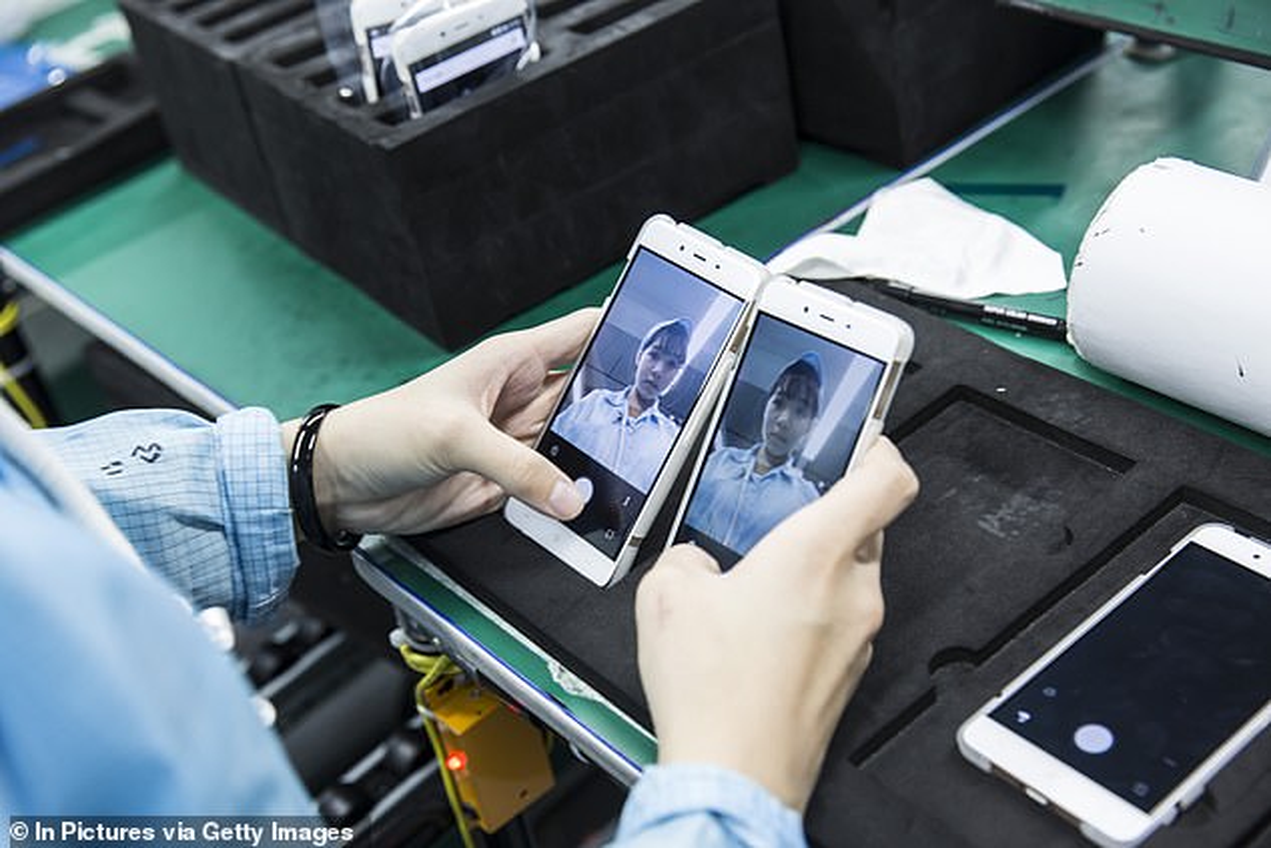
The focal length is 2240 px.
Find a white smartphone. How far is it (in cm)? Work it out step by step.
Location: (642, 391)
Edges: (570, 564), (706, 235)
Size in the image = √((706 - 570)² + (564 - 235)²) = 356 px
Actual size ≈ 14.5 cm
Distance from the camera = focal length × actual size / size in the image = 2240 × 14.5 / 356 = 91.2 cm
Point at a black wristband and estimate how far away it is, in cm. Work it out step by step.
Location: (305, 486)
Edges: (305, 415), (323, 550)
Size in the image = √((323 - 305)² + (550 - 415)²) = 136 px
Actual size ≈ 5.8 cm
Distance from the camera = focal length × actual size / size in the image = 2240 × 5.8 / 136 = 95.5 cm
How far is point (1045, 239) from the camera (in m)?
1.069
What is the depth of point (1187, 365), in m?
0.918
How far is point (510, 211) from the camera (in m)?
1.088
